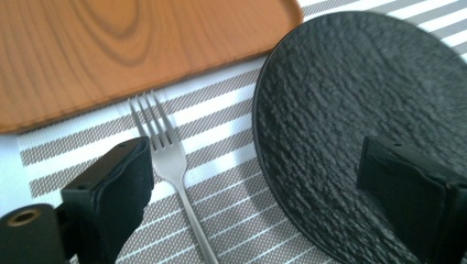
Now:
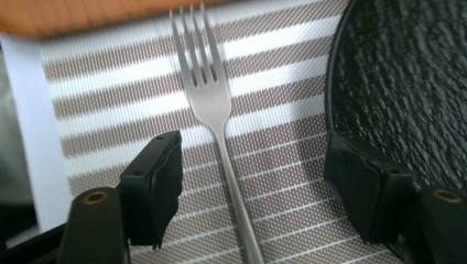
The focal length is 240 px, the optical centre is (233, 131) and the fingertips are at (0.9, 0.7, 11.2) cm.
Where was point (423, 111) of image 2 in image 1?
[330, 142]
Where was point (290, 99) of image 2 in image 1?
[232, 148]
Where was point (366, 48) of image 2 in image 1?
[278, 104]
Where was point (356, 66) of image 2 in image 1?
[273, 118]
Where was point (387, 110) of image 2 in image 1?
[304, 145]
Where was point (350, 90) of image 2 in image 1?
[273, 135]
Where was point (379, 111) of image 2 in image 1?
[299, 147]
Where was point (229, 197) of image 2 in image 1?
[195, 238]
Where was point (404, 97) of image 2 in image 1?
[315, 133]
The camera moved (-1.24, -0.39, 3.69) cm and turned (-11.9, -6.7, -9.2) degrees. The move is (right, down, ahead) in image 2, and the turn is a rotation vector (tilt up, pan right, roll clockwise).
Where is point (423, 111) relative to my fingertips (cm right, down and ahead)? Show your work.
Same point in image 1: (330, 142)
Lens distortion: small
Without the rotation = (330, 142) rotated by (11.9, 6.7, 9.2) degrees = (366, 110)
Shift in x = 366 - 423 = -57 px
Pixels from centre = 366 - 233 = 133 px
Depth = (focal length * move right - pixels from centre * move ahead) / shift = (240 * (-1.24) - 133 * 3.69) / (-57) = (-297.6 - 490.77) / (-57) = -788.37 / (-57) = 13.8 cm
Right of the camera ~ 11.1 cm
Down from the camera ~ -1.2 cm
From the fingertips = (right, down, depth) - fingertips = (11.1, -1.2, 13.8) - (0.9, 0.7, 11.2) = (10.2, -1.9, 2.6) cm
Between the fingers? no
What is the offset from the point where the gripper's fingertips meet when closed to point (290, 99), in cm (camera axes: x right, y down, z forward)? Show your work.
Same point in image 1: (232, 148)
Lens distortion: small
Without the rotation = (232, 148) rotated by (11.9, 6.7, 9.2) degrees = (262, 100)
Shift in x = 262 - 290 = -28 px
Pixels from centre = 262 - 233 = 29 px
Depth = (focal length * move right - pixels from centre * move ahead) / shift = (240 * (-1.24) - 29 * 3.69) / (-28) = (-297.6 - 107.01) / (-28) = -404.61 / (-28) = 14.5 cm
Right of the camera = (x - centre x) * depth / focal length = (290 - 233) * 14.5 / 240 = 3.4 cm
Down from the camera = (y - centre y) * depth / focal length = (99 - 131) * 14.5 / 240 = -1.9 cm
From the fingertips = (right, down, depth) - fingertips = (3.4, -1.9, 14.5) - (0.9, 0.7, 11.2) = (2.5, -2.6, 3.3) cm
Between the fingers? no
